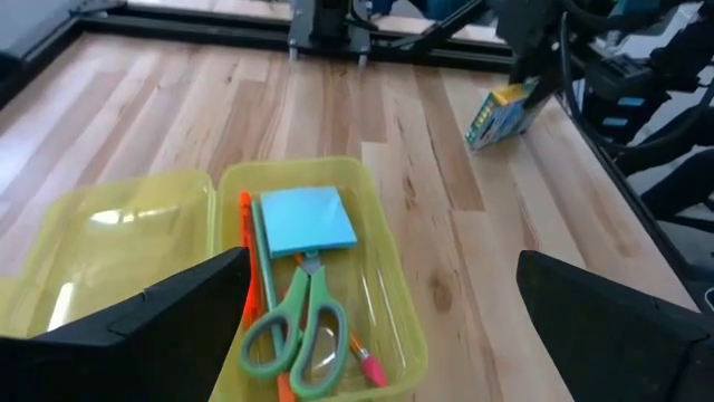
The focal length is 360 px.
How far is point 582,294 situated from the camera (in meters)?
0.081

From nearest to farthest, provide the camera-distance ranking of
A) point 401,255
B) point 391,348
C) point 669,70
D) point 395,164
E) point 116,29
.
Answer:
1. point 391,348
2. point 401,255
3. point 395,164
4. point 116,29
5. point 669,70

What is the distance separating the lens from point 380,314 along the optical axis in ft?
0.977

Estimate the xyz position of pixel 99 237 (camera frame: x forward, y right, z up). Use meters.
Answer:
(0.312, -0.226, -0.029)

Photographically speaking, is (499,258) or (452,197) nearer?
(499,258)

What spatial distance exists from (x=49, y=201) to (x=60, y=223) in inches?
1.26

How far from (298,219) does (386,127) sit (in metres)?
0.198

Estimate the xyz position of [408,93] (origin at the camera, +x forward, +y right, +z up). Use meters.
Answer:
(0.528, 0.072, 0.162)

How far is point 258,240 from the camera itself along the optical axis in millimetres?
316

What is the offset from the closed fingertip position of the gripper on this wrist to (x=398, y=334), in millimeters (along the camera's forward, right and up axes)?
(179, 21, -85)

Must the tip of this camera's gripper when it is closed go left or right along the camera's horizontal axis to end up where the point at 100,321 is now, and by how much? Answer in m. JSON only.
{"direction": "left", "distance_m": 0.055}

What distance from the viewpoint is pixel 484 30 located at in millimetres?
675

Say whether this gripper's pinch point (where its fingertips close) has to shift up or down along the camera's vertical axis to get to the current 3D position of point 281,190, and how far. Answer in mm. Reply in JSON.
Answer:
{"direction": "up", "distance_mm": 33}

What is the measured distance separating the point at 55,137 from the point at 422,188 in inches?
15.72

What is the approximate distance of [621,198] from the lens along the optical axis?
0.430 meters

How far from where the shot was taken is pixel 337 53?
0.553m

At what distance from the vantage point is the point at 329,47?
54.6 centimetres

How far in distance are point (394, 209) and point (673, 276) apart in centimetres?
28.9

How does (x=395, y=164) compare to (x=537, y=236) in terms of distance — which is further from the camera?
(x=395, y=164)

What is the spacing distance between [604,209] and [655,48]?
42.5cm

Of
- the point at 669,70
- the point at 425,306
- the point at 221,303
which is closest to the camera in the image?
the point at 221,303

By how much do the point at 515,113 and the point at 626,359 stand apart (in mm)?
417

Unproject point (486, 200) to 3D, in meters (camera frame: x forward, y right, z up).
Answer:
(0.400, 0.141, 0.004)

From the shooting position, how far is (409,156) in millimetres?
434

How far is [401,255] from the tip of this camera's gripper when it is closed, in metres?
0.233

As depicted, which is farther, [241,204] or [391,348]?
[241,204]

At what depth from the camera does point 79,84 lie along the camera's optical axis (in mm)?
448
